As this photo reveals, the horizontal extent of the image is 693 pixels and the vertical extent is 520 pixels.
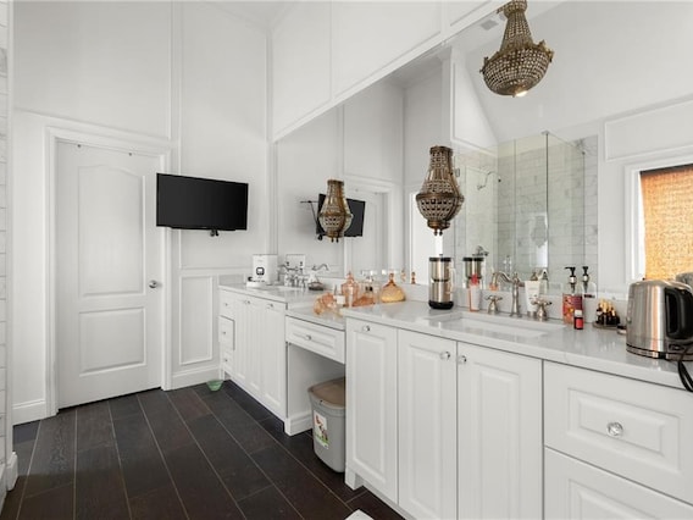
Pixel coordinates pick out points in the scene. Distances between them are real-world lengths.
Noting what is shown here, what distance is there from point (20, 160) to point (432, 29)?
2910 millimetres

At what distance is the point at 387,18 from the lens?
7.34ft

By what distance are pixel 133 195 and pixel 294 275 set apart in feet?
5.02

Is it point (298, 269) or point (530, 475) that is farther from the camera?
point (298, 269)

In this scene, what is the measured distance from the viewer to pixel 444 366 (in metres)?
1.35

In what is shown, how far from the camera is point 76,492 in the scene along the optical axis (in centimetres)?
181

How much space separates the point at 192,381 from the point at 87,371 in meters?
0.82

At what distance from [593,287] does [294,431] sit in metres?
1.91

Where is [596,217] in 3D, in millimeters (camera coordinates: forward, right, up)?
(1534, 1055, 178)

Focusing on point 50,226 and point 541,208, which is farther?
point 50,226

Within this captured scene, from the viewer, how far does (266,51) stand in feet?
12.2

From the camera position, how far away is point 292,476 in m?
1.92

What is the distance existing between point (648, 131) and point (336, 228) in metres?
1.93

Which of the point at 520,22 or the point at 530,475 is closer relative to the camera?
the point at 530,475

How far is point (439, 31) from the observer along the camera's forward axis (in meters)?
1.91

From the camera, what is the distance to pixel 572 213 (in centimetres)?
161

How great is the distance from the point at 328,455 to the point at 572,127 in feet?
6.63

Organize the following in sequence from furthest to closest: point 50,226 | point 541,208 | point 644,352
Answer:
1. point 50,226
2. point 541,208
3. point 644,352

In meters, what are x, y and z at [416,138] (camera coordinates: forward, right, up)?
(2.45, 0.48, 0.82)

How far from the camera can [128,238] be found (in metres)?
3.04

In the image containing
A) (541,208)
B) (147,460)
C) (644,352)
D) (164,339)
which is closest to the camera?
(644,352)

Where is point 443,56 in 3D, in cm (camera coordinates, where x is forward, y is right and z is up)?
(213, 57, 120)

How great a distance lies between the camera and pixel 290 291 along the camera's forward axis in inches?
116
